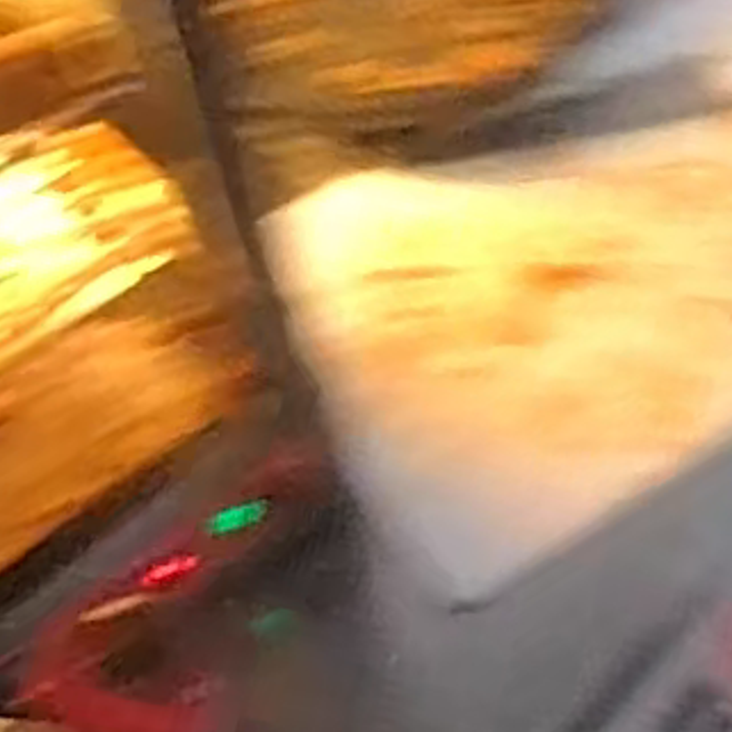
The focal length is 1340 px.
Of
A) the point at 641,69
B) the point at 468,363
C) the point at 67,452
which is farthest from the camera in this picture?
the point at 641,69

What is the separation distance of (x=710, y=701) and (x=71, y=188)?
1.945 ft

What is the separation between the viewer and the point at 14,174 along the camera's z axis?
76.2 cm

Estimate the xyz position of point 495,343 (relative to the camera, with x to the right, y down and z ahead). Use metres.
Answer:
(0.084, -0.015, 0.857)

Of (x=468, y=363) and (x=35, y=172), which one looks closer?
(x=35, y=172)

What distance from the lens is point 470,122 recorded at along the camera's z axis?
0.921m

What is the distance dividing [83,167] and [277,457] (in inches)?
7.85

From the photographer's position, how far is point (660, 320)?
854 mm

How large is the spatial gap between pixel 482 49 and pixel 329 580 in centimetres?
39.4

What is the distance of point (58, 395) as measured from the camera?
72.5 centimetres

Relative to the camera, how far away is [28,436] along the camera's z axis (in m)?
0.720

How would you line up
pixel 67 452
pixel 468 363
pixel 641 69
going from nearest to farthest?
pixel 67 452 < pixel 468 363 < pixel 641 69

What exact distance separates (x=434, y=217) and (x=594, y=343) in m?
0.138

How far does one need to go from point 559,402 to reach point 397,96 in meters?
0.246

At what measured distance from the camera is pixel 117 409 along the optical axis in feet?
2.395

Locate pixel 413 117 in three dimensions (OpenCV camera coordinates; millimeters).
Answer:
(33, -171, 916)

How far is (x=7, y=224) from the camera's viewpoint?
0.755 meters

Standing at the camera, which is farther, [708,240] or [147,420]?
[708,240]

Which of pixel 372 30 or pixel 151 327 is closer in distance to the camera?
pixel 151 327

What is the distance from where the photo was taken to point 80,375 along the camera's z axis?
729mm

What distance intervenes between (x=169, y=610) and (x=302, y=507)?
9.4 cm

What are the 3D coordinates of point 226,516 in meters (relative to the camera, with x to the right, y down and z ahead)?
(-0.075, 0.081, 0.737)

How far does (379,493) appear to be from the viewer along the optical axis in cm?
80.4
